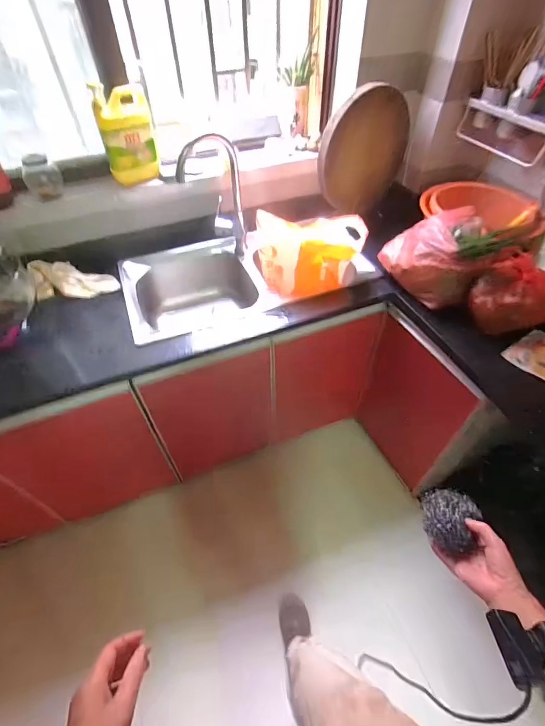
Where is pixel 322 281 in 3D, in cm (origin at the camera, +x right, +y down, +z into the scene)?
(15.0, -24.6, 109.0)

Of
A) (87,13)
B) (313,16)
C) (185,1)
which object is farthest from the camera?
(313,16)

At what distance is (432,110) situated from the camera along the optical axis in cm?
116.1

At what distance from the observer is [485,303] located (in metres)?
0.916

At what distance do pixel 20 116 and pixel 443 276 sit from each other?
128.2 cm

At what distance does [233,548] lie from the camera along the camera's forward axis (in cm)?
127.4

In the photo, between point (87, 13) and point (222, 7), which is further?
point (222, 7)

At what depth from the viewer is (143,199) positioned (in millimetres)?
1261

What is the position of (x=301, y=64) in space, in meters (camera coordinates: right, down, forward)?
(0.103, -1.045, 1.263)

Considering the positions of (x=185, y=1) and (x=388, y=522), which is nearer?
(x=185, y=1)

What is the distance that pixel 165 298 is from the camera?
1.278 metres

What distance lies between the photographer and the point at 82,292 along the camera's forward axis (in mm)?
1069

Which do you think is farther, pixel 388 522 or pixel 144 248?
pixel 388 522

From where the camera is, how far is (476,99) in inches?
44.07

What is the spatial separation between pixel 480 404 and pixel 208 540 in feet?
3.224

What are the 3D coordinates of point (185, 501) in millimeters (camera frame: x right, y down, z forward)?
(-313, 498, 1296)

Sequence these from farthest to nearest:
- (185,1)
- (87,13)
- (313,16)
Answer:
1. (313,16)
2. (185,1)
3. (87,13)

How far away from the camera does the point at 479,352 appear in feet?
3.156

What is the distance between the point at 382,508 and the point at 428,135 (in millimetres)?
1364

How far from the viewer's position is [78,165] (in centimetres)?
107.2

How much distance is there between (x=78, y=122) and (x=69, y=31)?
8.45 inches

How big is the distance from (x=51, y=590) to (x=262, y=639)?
27.15 inches

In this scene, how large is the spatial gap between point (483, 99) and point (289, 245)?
751mm
